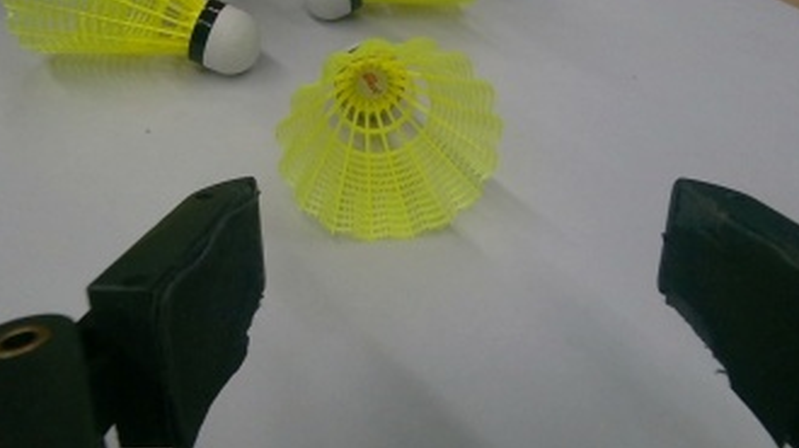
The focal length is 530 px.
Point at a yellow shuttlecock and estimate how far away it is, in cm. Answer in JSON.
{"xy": [388, 131], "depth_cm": 19.4}
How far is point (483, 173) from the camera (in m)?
0.17
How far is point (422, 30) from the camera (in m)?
0.26
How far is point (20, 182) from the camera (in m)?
0.17
